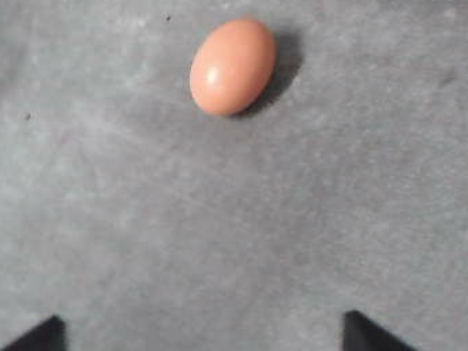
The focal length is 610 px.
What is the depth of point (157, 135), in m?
0.383
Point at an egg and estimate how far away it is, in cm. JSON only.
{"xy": [234, 64], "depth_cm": 33.5}
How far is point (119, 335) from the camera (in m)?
0.336
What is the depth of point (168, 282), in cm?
33.6
